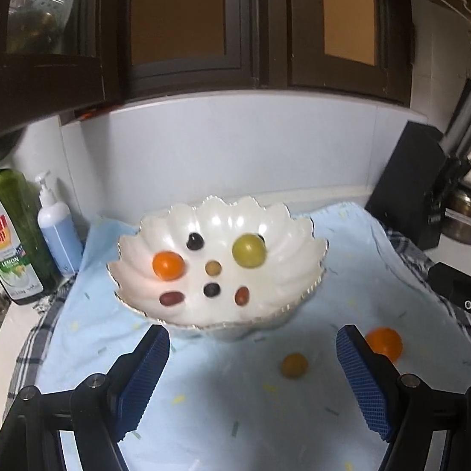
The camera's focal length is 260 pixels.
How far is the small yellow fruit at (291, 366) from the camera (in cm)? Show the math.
Actual span: about 2.8 cm
Edge pixels: (280, 369), (308, 362)
Span in pixels = sqrt((308 - 280)^2 + (369 - 362)^2) = 29 px
Depth = focal length * actual span / span in pixels = 260 * 2.8 / 29 = 25.1 cm
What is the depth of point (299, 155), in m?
0.46
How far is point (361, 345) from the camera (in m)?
0.09
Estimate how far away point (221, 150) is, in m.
0.41
